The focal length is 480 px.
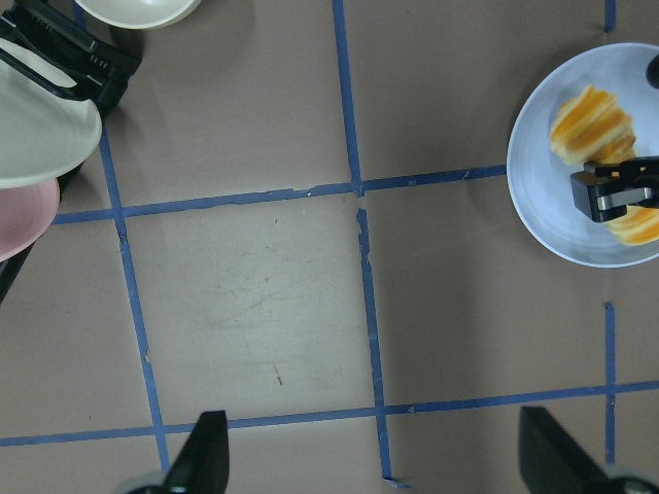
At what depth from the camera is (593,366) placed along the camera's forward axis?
49.7 cm

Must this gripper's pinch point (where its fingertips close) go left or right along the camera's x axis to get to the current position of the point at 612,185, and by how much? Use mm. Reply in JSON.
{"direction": "right", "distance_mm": 216}

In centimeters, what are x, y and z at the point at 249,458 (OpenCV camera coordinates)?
(-9.4, 23.6, 52.8)

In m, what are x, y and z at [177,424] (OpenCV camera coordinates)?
(-0.172, 0.196, 0.523)

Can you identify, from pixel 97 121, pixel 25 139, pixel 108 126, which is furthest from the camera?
pixel 108 126

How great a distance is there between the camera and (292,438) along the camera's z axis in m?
0.52

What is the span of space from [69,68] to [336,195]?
26.2 centimetres

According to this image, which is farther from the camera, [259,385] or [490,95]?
[259,385]

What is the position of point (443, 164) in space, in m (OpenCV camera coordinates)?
(0.106, -0.080, 0.463)

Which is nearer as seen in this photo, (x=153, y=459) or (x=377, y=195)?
(x=377, y=195)

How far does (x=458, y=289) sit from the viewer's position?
48.6 cm

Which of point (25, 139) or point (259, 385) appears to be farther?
point (259, 385)

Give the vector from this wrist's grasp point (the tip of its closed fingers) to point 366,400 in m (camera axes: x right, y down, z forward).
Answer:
(0.022, 0.108, 0.351)

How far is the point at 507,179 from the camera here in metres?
0.47

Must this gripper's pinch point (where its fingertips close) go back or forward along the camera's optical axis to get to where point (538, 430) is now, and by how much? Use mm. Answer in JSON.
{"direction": "back", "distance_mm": 28}

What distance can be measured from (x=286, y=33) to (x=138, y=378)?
38.7cm

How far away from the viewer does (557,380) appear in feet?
1.65

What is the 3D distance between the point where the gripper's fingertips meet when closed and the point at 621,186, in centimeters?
33.6

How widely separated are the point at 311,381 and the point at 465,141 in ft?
0.96

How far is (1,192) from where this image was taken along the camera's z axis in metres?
0.42

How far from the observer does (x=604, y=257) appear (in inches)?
17.95

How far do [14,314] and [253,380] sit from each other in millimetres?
263

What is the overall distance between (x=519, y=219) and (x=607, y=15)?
0.20 metres

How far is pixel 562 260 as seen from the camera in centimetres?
47.8

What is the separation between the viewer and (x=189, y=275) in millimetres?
491

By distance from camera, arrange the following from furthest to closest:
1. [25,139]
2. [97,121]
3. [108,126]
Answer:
1. [108,126]
2. [97,121]
3. [25,139]

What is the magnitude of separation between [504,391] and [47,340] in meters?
0.49
